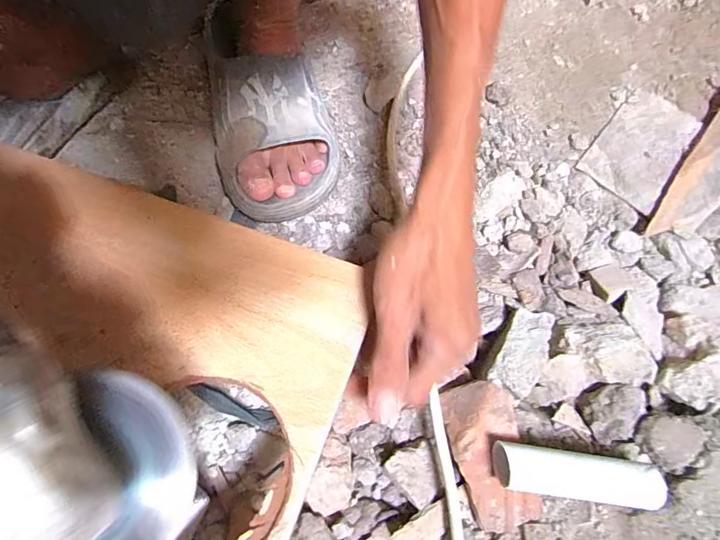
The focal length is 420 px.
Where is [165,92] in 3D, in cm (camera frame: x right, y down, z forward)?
(-23.4, -21.3, 50.3)

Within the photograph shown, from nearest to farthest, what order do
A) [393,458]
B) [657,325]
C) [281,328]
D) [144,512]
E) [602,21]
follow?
1. [144,512]
2. [281,328]
3. [393,458]
4. [657,325]
5. [602,21]

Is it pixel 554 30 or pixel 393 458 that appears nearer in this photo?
pixel 393 458

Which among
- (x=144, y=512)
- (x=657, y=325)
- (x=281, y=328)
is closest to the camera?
(x=144, y=512)

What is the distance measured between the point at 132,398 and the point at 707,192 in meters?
0.577

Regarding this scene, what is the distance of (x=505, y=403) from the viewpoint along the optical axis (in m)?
0.341

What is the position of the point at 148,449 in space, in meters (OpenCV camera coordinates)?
(-0.099, 0.084, 0.196)

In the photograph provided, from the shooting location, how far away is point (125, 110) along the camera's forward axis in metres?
0.487

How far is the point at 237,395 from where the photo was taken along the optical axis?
0.361 metres

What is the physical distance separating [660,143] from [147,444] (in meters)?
0.579

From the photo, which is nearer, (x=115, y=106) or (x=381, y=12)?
(x=115, y=106)

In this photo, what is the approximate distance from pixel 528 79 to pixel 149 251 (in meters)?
0.485

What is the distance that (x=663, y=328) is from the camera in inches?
15.67

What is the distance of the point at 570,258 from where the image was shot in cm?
42.4

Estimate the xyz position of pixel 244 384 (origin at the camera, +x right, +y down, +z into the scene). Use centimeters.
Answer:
(-7.8, 7.7, 28.3)

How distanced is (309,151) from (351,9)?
0.931 ft

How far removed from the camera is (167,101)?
499 millimetres

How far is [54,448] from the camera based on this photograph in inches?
5.55

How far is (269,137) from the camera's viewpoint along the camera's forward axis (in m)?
0.406

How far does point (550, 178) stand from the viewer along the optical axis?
46.9cm

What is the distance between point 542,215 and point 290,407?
33.1 cm

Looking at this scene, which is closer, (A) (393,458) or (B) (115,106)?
(A) (393,458)

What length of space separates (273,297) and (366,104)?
296 millimetres
